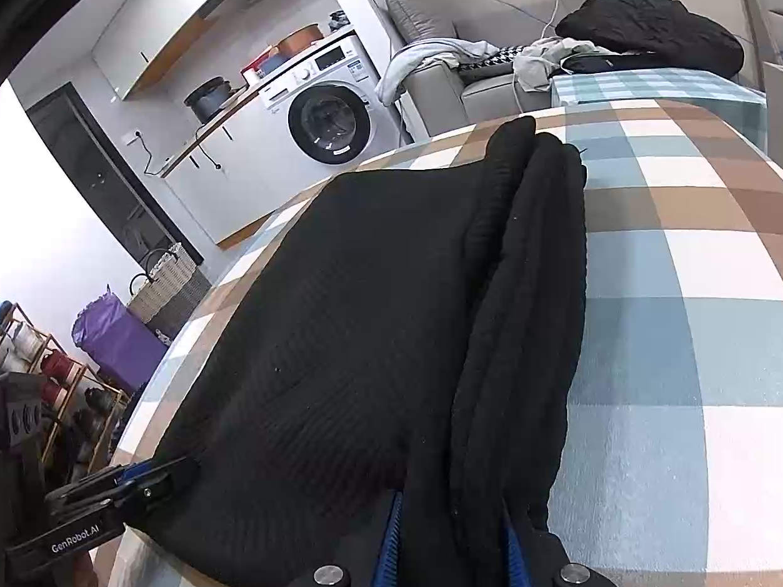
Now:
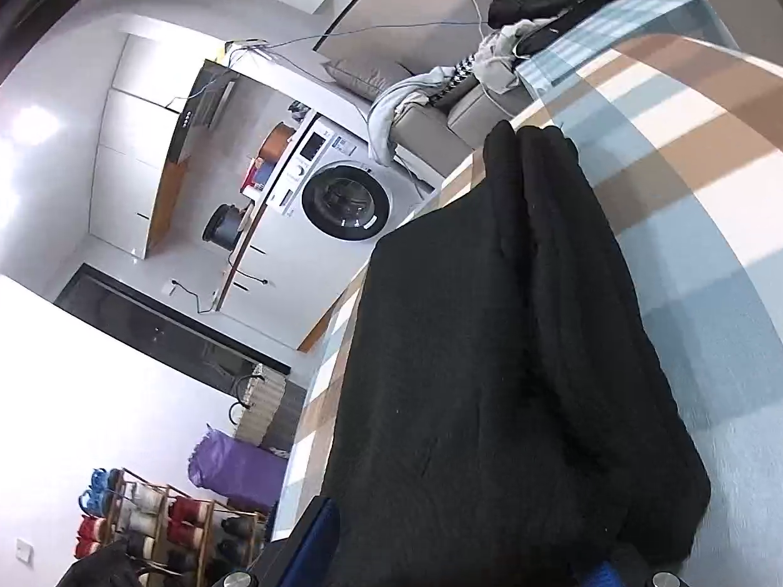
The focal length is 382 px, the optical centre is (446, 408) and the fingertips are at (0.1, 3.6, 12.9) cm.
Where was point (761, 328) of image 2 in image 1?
[682, 346]
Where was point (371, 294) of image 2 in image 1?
[306, 224]
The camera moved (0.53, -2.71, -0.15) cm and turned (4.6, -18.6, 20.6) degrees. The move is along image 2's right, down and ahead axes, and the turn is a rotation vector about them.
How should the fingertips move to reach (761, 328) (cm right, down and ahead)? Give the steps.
Same point in image 1: (682, 346)
Lens distortion: too large to triangulate
Depth by eye: about 10.9 cm
Right of the camera: about 12.4 cm
Down from the camera: about -3.1 cm
Offset = (right, down, depth) - fingertips = (12.4, -3.1, 10.9) - (0.1, 3.6, 12.9) = (12.3, -6.7, -2.0) cm
Between the fingers? no
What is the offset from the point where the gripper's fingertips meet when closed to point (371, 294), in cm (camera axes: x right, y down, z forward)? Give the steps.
Same point in image 1: (306, 224)
Lens distortion: too large to triangulate
Depth by eye: about 32.1 cm
Right of the camera: about -6.6 cm
Down from the camera: about -10.0 cm
Offset = (right, down, depth) - fingertips = (-6.6, -10.0, 32.1) - (0.1, 3.6, 12.9) = (-6.7, -13.6, 19.2) cm
Between the fingers? no
